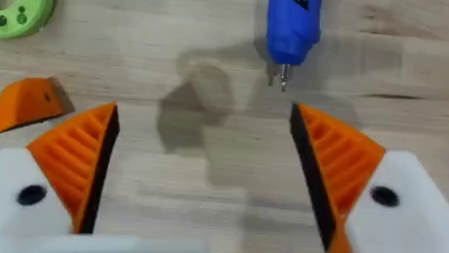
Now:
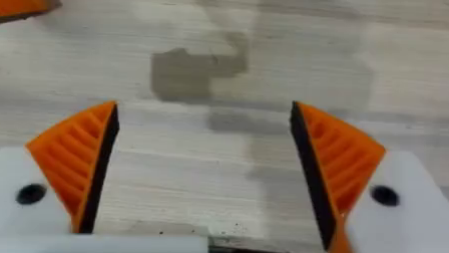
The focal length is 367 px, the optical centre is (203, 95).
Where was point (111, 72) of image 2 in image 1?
[114, 169]
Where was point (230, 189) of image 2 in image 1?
out of view
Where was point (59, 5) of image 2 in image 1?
[73, 110]
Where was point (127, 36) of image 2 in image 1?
[131, 137]
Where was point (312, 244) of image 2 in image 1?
out of view
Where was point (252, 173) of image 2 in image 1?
out of view
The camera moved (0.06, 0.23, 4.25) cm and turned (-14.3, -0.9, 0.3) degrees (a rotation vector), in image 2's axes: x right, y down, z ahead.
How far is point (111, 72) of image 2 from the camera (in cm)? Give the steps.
In image 1: (114, 169)
Lens distortion: small
Without the rotation = (114, 169) rotated by (14.3, 0.9, -0.3) degrees = (122, 77)
Parallax in x = 122 - 111 = 11 px
Pixels from centre = 122 - 203 = -81 px
Depth = (focal length * move right - pixels from centre * move ahead) / parallax = (367 * 0.06 - (-81) * 4.25) / 11 = (22.02 - (-344.25)) / 11 = 366.27 / 11 = 33.3 cm
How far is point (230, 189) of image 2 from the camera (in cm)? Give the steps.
In image 1: out of view, so can't triangulate
Estimated depth: about 37.2 cm
